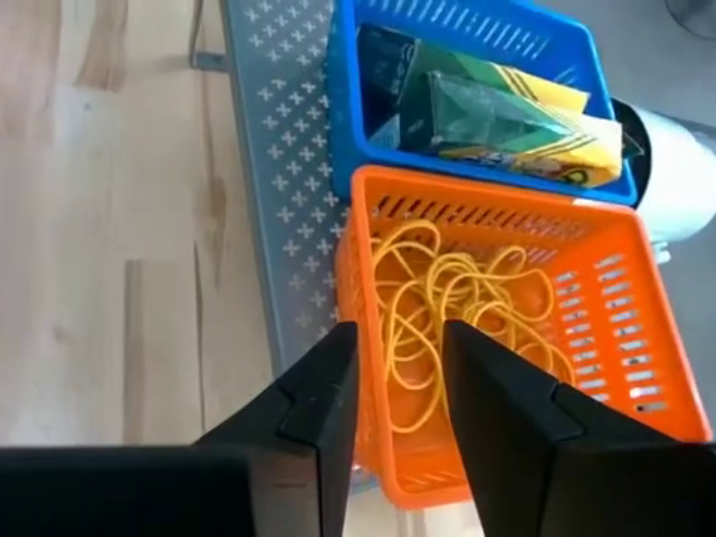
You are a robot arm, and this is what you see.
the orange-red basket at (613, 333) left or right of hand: right
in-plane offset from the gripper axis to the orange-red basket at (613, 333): 4.3 inches to the right, 2.2 inches down
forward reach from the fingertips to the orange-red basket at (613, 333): 4.3 inches
